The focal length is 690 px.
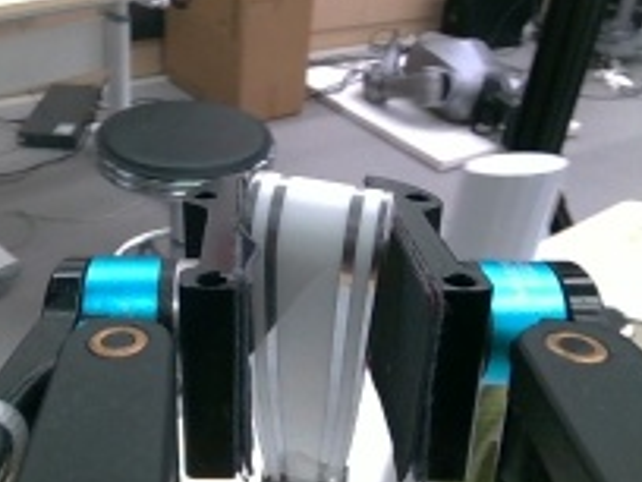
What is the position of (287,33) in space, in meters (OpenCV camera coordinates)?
(-0.113, -0.692, 2.244)

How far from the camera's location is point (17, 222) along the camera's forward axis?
1.662 meters

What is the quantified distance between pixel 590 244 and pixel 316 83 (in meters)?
2.096

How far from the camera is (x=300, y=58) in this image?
2328 mm

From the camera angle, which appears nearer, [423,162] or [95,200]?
[95,200]

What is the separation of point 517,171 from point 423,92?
2.334m

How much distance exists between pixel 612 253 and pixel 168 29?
7.034 ft

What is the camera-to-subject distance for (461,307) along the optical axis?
0.080 metres

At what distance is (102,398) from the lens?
6.1cm

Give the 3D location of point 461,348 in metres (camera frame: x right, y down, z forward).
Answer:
(0.016, 0.012, 0.082)

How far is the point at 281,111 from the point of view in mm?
2395

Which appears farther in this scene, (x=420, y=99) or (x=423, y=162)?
(x=420, y=99)

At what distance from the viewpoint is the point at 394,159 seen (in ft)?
7.286

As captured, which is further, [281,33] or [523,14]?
[523,14]

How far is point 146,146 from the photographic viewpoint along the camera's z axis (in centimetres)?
112.0

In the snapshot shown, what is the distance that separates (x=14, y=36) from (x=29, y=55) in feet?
0.234

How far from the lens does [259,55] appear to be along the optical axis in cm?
221.5
